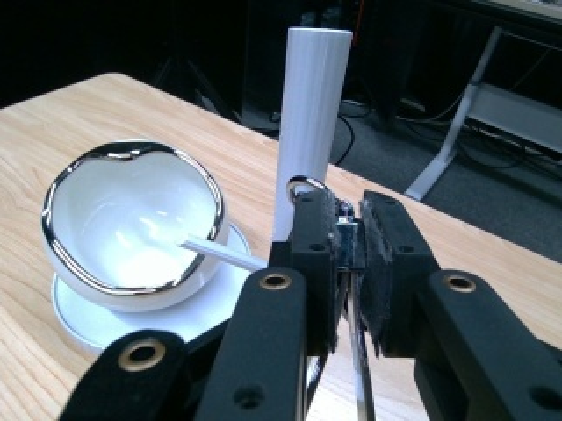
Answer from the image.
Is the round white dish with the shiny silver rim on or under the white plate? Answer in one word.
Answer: On
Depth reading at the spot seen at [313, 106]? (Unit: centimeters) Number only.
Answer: 13.3
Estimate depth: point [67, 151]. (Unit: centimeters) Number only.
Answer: 50.0
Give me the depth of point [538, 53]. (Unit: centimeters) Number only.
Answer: 141.7
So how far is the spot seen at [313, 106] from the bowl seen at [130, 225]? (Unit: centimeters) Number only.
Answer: 26.3
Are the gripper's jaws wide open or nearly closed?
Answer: Nearly closed, holding a metal object
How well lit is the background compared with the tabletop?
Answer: Much darker than the tabletop
